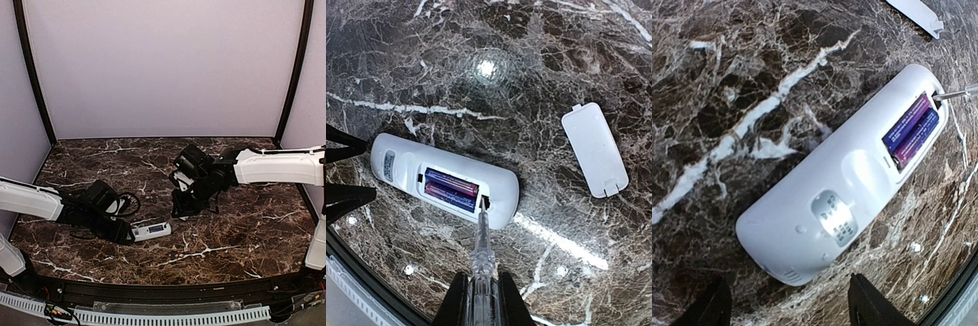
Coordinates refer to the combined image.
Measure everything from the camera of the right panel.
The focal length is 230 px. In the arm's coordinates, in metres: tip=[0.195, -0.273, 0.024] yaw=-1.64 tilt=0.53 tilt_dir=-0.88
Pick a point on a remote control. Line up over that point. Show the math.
Remote control: pixel (845, 177)
Where the gripper would land: (790, 287)
Error right in the picture ≈ 0.022 m
Error up in the picture ≈ 0.049 m
Picture right, in the arm's axes = (cos(yaw), sin(yaw)) = (cos(-1.64), sin(-1.64)) = (-0.069, -0.998)
Picture up, in the arm's axes = (-sin(yaw), cos(yaw)) = (0.998, -0.069)
Move = error right × picture right + error up × picture up = 0.022 × (-0.069, -0.998) + 0.049 × (0.998, -0.069) = (0.047, -0.025) m
New position = tip + move = (0.195, -0.273) + (0.047, -0.025) = (0.242, -0.298) m
Length of the move = √(0.047² + (-0.025)²) = 0.053 m
Lined up before moving (within 0.02 m)? 0.053 ≥ 0.02, so no
